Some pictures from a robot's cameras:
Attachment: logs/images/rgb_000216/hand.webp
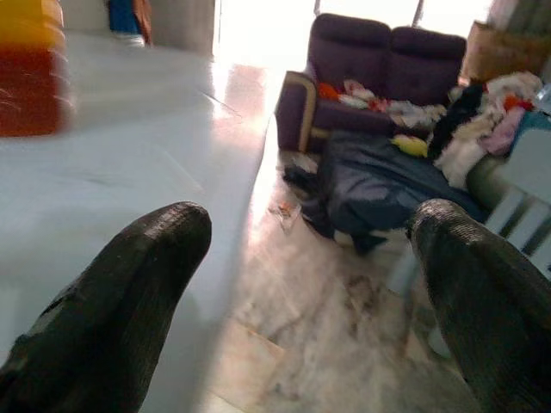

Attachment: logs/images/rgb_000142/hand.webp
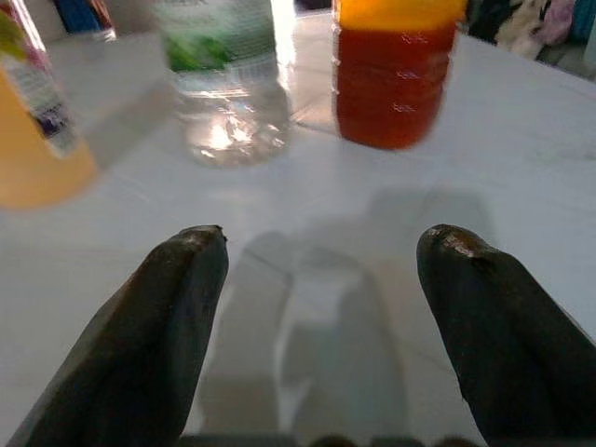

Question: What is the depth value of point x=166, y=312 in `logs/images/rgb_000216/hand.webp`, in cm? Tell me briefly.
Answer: Estimated at 7.7 centimeters.

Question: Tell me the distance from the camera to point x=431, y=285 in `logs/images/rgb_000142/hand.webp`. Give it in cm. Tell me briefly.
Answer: Estimated at 9.5 centimeters.

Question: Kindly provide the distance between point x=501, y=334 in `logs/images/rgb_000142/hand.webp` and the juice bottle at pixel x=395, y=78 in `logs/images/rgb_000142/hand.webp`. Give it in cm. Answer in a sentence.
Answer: It's about 16.1 centimeters.

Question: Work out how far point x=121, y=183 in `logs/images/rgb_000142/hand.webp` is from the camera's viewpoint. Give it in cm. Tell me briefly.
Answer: 20.1 centimeters from the camera.

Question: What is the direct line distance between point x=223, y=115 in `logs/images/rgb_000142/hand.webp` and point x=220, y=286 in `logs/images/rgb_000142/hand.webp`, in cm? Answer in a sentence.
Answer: It comes to 12.1 centimeters.

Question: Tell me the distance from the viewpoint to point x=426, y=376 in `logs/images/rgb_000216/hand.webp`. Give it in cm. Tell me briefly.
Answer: 88.0 centimeters or so.

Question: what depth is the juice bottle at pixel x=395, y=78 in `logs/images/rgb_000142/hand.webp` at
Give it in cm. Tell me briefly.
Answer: 19.6 centimeters or so.

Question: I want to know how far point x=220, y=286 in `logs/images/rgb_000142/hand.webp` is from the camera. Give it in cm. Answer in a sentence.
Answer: It's roughly 10.0 centimeters from the lens.

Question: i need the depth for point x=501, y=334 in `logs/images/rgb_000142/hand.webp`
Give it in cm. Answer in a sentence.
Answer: It's about 6.7 centimeters away.

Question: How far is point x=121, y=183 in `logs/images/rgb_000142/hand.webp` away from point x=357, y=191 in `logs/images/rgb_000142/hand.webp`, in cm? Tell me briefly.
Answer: Estimated: 12.4 centimeters.

